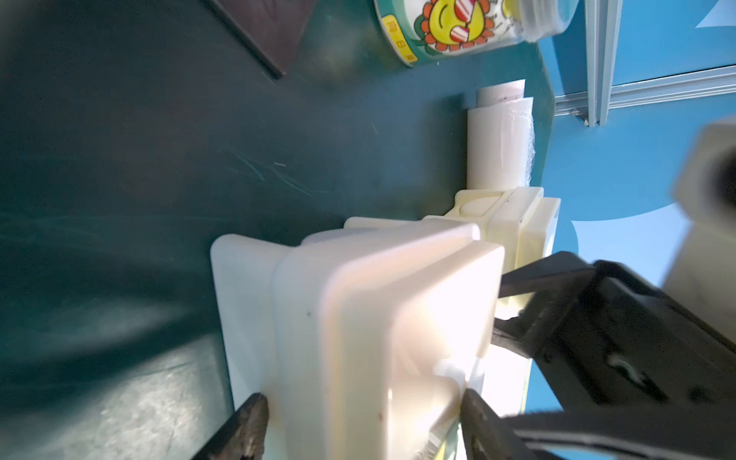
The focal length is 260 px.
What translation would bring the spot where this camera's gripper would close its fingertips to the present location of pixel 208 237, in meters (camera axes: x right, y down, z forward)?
(-0.060, -0.054, 0.004)

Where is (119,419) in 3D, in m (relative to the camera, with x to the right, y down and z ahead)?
(-0.084, 0.055, 0.088)

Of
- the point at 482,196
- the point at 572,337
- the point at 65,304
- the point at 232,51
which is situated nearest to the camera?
the point at 65,304

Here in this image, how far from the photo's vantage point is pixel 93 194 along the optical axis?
0.07 metres

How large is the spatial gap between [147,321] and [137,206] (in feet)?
0.12

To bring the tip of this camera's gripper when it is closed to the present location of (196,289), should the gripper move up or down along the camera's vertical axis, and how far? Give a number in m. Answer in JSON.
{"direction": "up", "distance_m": 0.035}

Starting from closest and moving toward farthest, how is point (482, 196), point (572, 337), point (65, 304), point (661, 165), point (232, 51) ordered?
point (65, 304)
point (232, 51)
point (572, 337)
point (482, 196)
point (661, 165)

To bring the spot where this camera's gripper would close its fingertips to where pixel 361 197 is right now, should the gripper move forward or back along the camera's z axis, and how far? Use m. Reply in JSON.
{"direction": "forward", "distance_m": 0.063}

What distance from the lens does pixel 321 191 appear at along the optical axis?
0.14m

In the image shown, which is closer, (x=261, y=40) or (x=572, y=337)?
(x=261, y=40)

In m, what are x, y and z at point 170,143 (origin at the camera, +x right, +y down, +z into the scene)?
(-0.064, -0.032, 0.086)

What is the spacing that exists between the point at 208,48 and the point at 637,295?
208 millimetres

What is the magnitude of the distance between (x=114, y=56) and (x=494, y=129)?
239 millimetres

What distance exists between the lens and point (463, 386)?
9.4cm

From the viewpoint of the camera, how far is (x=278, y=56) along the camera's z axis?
10.4 centimetres

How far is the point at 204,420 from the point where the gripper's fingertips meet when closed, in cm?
7.2

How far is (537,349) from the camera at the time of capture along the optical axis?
145 mm

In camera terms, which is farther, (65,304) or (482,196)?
(482,196)

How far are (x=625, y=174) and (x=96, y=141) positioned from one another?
2.569 ft

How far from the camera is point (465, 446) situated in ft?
0.28

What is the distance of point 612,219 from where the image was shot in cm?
55.4

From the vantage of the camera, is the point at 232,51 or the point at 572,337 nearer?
the point at 232,51

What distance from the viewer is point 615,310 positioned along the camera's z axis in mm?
124

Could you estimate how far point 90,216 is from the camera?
0.246ft

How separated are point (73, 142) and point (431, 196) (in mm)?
205

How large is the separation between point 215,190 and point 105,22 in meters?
0.05

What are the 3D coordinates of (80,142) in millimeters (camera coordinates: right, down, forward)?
(-79, -28, 71)
